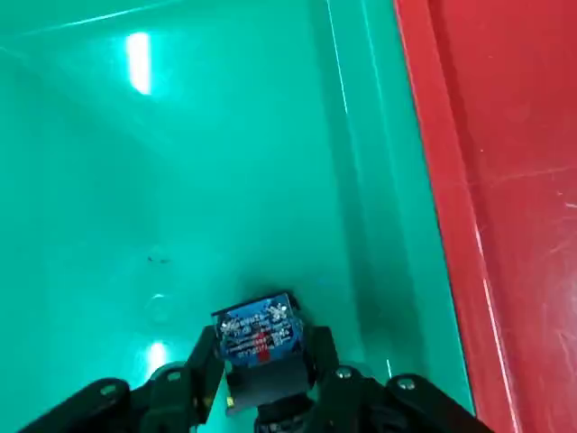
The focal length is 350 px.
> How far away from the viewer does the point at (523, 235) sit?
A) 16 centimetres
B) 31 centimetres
A)
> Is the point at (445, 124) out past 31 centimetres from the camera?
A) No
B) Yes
A)
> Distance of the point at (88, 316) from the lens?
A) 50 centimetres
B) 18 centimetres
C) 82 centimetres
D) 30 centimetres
B)
